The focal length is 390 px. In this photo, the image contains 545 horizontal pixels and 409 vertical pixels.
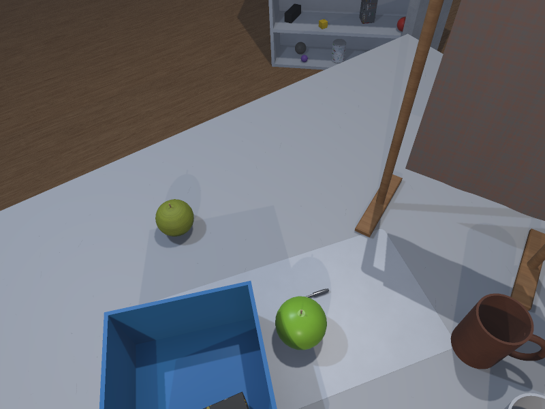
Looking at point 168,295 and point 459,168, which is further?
point 168,295

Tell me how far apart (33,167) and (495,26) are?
1.960 metres

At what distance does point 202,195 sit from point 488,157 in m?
0.512

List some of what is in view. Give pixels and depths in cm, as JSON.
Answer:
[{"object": "mug", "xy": [501, 325], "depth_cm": 57.3}]

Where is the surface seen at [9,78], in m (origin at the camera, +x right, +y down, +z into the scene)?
(-1.539, -0.741, 2.306)

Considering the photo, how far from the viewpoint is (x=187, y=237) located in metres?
0.739

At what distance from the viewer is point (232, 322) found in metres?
0.631

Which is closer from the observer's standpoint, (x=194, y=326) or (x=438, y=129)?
(x=438, y=129)

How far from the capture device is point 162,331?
60.0cm

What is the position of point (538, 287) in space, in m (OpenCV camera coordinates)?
(0.440, 0.137, 0.650)

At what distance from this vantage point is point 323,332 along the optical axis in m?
0.571

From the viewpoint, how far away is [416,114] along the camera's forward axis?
3.045 ft

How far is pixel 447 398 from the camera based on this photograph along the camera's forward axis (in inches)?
21.81

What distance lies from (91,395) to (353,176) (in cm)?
59.9

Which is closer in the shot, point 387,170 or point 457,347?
point 457,347

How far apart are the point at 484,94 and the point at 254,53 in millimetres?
2053

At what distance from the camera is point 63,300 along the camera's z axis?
0.671 m

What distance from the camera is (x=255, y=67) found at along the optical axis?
2.272m
